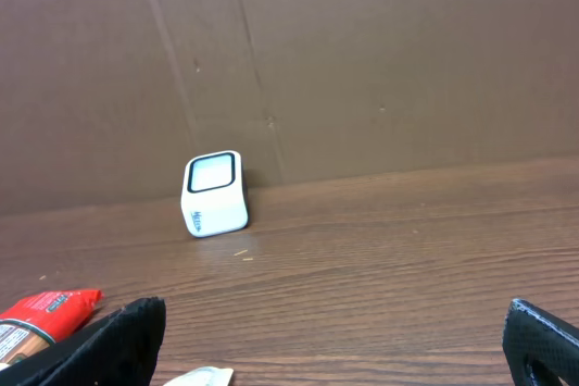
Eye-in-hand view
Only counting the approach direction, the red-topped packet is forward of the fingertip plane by 19.3cm.
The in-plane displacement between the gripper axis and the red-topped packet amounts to 29.2cm left and 19.5cm down.
